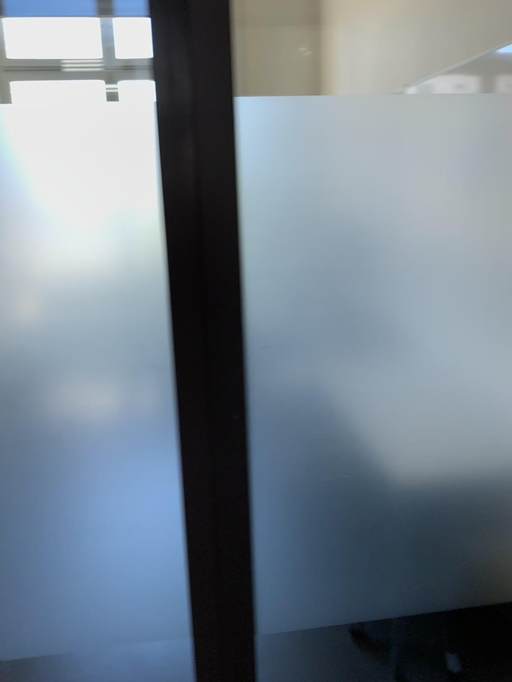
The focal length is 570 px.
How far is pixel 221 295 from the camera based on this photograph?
1.18 meters

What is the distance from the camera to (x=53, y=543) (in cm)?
131

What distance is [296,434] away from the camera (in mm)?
1284

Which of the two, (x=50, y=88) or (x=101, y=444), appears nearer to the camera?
(x=50, y=88)

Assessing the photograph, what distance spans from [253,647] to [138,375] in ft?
2.36

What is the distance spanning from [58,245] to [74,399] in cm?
33

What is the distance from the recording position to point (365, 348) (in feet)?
4.12

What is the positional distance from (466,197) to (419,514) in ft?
2.45

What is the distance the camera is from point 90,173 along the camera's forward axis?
1116mm

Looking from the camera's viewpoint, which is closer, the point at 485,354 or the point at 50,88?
the point at 50,88

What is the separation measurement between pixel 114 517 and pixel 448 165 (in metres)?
1.06

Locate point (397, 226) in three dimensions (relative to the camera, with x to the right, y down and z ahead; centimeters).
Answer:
(30, -22, 120)

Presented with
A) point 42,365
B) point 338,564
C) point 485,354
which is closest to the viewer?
point 42,365

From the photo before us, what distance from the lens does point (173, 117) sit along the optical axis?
1.08 meters

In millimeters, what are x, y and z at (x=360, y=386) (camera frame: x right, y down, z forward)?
(235, 118, 1278)

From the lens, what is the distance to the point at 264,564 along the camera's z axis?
4.43ft

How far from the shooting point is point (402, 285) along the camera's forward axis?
1229mm

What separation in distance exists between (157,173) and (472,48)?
6.24 feet

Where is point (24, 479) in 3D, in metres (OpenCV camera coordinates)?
(-0.51, 0.32, 1.26)

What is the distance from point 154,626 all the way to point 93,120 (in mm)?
1162

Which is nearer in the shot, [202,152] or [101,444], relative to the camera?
[202,152]

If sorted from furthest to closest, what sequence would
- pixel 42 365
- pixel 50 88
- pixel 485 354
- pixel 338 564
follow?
pixel 338 564, pixel 485 354, pixel 42 365, pixel 50 88

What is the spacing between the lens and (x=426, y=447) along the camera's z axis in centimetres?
134
